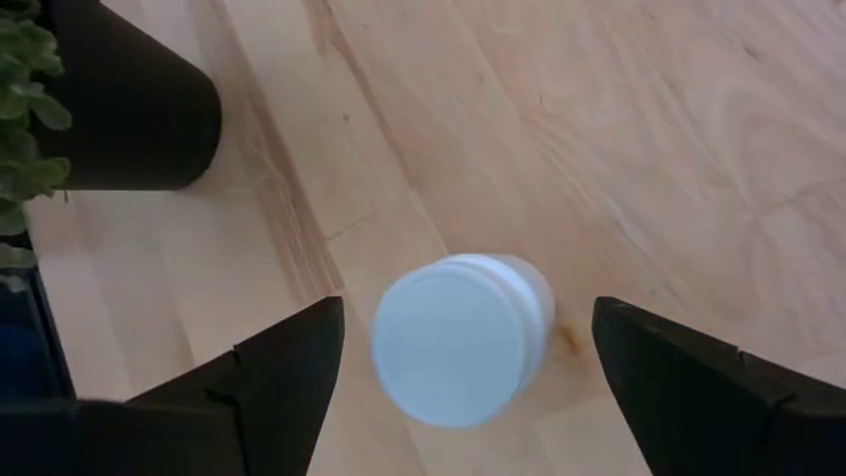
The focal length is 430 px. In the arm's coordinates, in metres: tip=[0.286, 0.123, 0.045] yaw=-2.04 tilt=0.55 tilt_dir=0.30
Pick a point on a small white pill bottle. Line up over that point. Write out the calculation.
Small white pill bottle: pixel (456, 337)
Going straight down, the gripper lands at: (467, 311)
Gap right in the image: about 0.000 m
Gap up in the image: about -0.005 m
Image right, in the arm's axes = (cos(yaw), sin(yaw)) = (cos(-2.04), sin(-2.04)) = (-0.452, -0.892)
Image up, in the arm's axes = (-sin(yaw), cos(yaw)) = (0.892, -0.452)
Move = gap right * image right + gap up * image up = 0.000 * (-0.452, -0.892) + (-0.005) * (0.892, -0.452) = (-0.004, 0.002) m
Goal = tip + move = (0.286, 0.123) + (-0.004, 0.002) = (0.282, 0.125) m
Distance to move = sqrt((-0.004)^2 + 0.002^2) = 0.004 m
Lined up before moving (within 0.02 m)? 0.004 < 0.02, so yes
